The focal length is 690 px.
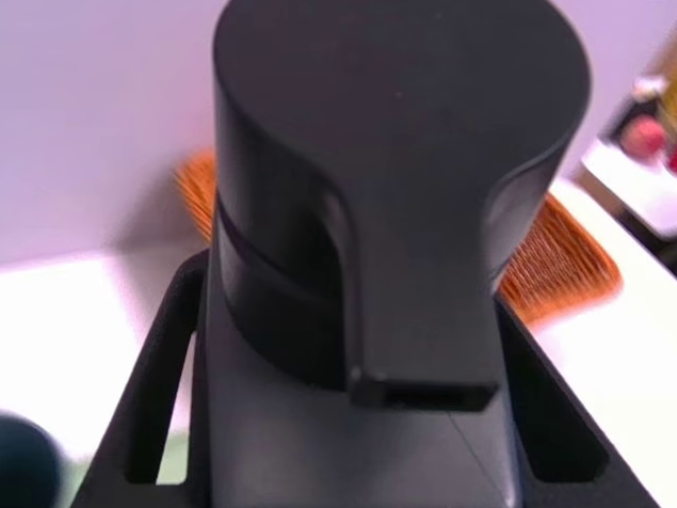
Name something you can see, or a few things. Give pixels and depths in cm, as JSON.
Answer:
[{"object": "black pump dispenser", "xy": [398, 152], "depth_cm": 5.9}]

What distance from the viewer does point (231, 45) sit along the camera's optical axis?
0.063 metres

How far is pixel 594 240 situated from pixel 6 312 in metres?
0.426

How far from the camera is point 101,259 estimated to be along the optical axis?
1.614 feet

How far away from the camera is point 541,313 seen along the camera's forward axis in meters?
0.481

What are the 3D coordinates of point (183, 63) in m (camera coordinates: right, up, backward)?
(-0.095, 0.115, -0.415)

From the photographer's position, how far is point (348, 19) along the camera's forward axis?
6.7cm

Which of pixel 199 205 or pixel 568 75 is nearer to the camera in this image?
pixel 568 75

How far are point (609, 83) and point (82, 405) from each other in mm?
558

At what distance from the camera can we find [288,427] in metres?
0.074

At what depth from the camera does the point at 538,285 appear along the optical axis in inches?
20.61

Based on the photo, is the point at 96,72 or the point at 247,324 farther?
the point at 96,72

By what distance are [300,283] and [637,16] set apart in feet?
2.130

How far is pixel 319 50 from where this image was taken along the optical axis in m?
0.065

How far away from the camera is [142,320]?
46.4 cm

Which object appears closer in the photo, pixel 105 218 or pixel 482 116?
pixel 482 116

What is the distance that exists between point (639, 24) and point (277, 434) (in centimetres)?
66.1

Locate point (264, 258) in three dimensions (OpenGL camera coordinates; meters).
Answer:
(-0.007, -0.001, -0.068)
